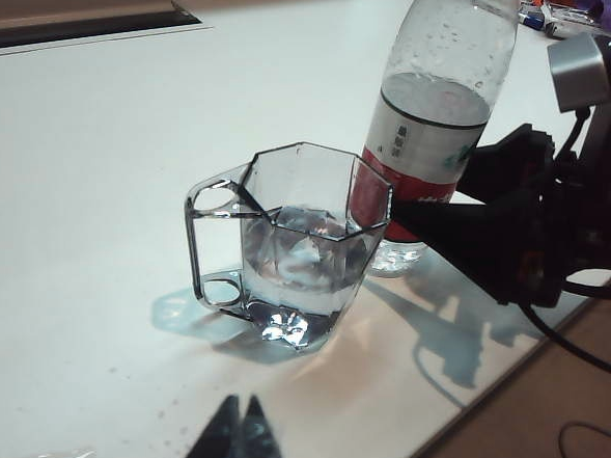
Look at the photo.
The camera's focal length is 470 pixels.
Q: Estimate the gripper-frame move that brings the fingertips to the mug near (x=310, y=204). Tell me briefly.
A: Shift 2.1 cm right, 4.8 cm down and 19.3 cm forward.
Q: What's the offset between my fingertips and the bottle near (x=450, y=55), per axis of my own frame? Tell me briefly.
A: 8.9 cm right, 3.9 cm up and 18.6 cm forward.
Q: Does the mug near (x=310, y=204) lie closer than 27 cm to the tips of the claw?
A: yes
